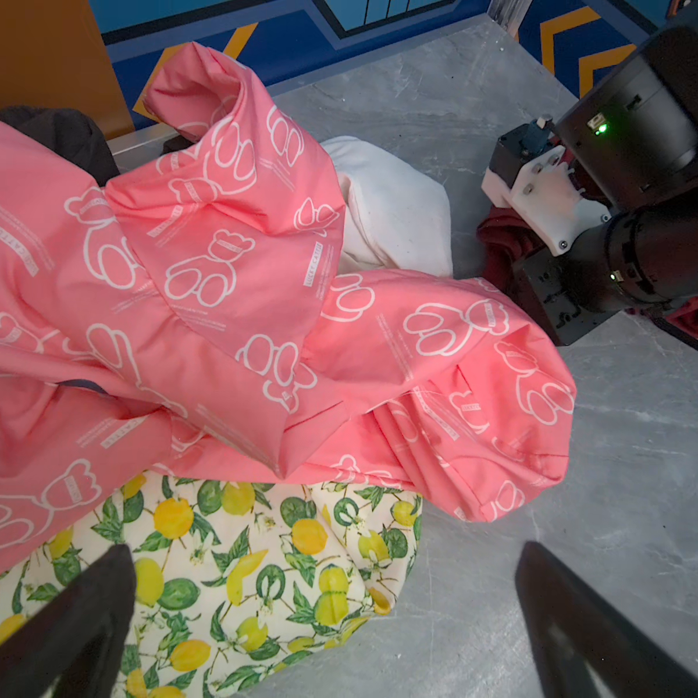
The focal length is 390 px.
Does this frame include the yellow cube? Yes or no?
no
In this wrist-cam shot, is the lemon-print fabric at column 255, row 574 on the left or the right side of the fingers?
left
